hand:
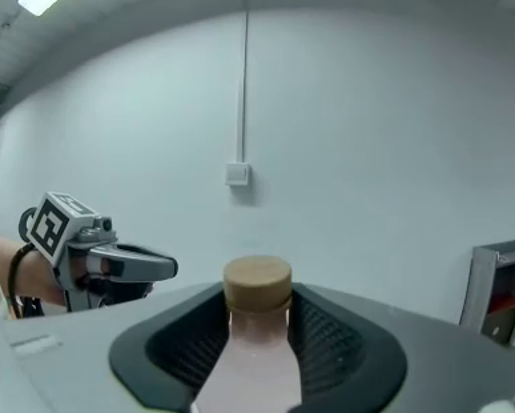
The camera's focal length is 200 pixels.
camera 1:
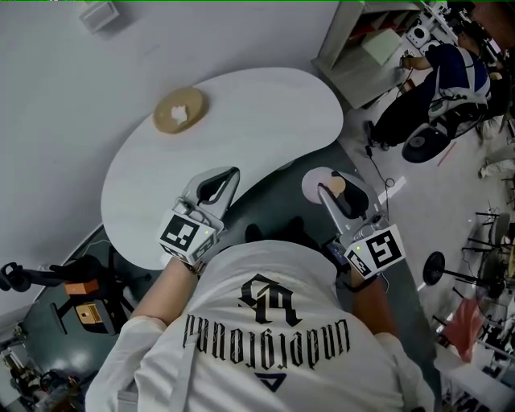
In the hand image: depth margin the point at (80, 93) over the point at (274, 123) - 23 cm
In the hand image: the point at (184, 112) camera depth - 84 cm
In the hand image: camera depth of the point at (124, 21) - 93 cm
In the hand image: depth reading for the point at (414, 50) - 64 cm
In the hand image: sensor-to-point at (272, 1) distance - 75 cm
